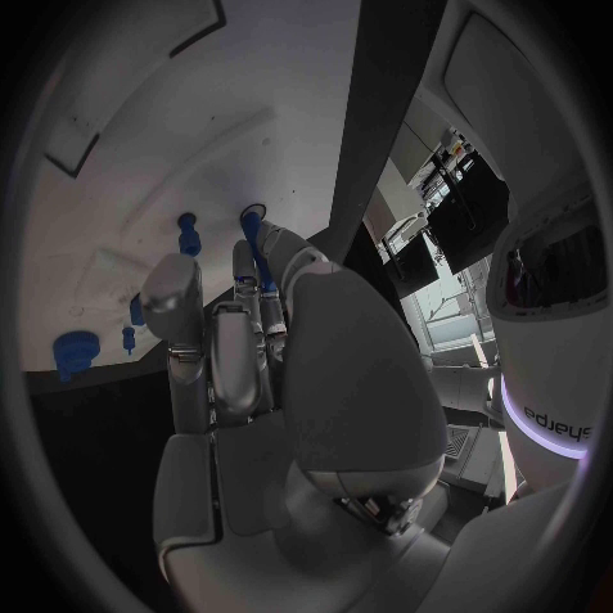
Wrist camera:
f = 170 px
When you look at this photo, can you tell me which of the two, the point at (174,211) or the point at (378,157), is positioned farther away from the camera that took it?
That would be the point at (378,157).
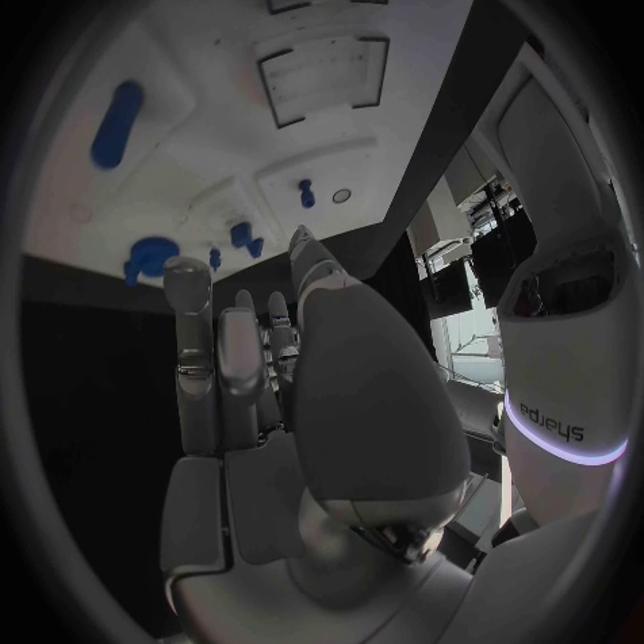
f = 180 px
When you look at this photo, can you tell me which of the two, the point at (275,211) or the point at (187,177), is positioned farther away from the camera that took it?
That would be the point at (275,211).
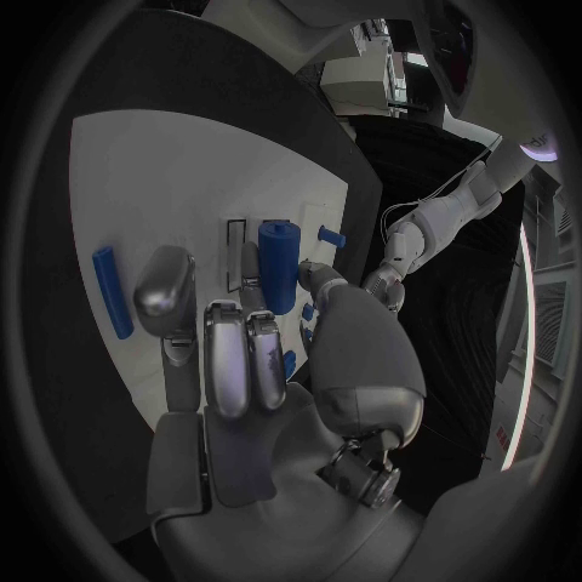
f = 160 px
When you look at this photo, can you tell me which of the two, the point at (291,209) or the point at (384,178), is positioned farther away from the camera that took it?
That would be the point at (384,178).
